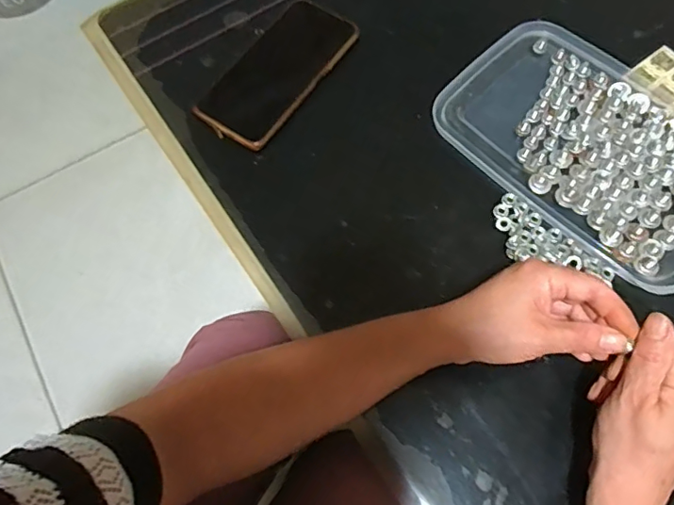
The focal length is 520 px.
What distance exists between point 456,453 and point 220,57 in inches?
15.40

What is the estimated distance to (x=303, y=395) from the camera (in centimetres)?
34.1

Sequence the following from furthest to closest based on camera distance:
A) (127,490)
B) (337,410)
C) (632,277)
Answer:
(632,277) → (337,410) → (127,490)

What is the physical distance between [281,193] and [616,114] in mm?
295

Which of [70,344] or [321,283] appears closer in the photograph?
[321,283]

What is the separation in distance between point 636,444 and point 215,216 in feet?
1.065

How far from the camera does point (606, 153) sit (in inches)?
16.98

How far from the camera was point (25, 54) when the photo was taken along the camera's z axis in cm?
97.6

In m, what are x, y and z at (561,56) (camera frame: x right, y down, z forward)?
(0.201, -0.176, 0.463)

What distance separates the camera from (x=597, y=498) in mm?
311

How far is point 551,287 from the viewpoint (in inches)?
12.94

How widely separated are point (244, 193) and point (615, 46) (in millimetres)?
367

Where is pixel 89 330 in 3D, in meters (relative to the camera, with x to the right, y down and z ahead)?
(-0.385, 0.120, 0.816)

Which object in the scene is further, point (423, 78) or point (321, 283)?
point (423, 78)

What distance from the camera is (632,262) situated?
15.60 inches

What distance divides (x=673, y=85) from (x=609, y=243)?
0.182 metres

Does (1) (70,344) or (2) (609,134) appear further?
(1) (70,344)

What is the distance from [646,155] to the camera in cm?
42.9

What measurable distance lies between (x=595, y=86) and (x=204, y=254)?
627 millimetres

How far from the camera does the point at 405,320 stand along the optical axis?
34.4 cm

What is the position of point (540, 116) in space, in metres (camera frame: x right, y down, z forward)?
(0.175, -0.117, 0.445)

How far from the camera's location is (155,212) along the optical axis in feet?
2.923

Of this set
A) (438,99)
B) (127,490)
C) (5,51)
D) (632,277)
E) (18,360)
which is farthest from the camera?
(5,51)
